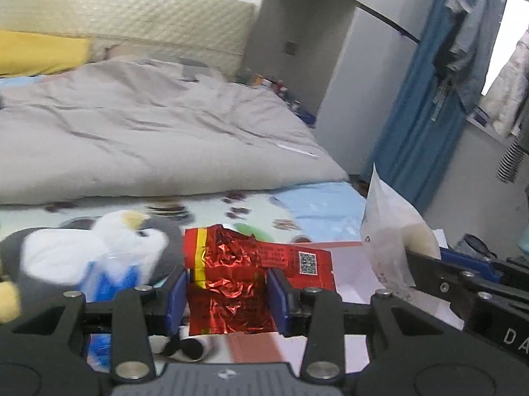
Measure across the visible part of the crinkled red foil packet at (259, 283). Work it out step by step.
True span: about 4.3 cm
Edge pixels: (258, 241), (262, 331)
Span in the image = sqrt((262 - 258)^2 + (331 - 241)^2) = 90 px
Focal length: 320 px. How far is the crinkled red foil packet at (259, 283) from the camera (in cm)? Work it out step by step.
Distance = focal length * true span / span in the image = 320 * 4.3 / 90 = 15.3 cm
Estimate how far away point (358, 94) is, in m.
2.00
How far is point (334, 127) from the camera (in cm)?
210.2
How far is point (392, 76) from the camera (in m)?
2.02
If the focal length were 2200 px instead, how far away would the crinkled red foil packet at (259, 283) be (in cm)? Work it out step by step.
Distance = focal length * true span / span in the image = 2200 * 4.3 / 90 = 105.1 cm
